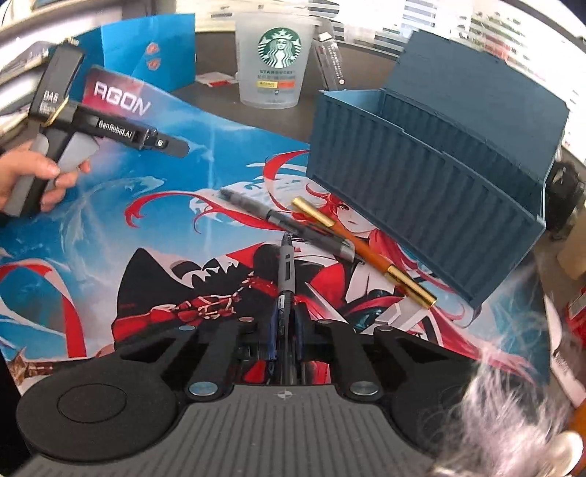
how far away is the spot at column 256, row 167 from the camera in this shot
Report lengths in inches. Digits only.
11.4
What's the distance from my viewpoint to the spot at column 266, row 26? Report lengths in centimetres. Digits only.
31.9
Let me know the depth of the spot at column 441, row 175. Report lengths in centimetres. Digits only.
16.5
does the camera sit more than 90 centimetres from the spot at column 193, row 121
No
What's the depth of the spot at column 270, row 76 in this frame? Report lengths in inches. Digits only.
15.3
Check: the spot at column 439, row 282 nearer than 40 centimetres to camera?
Yes
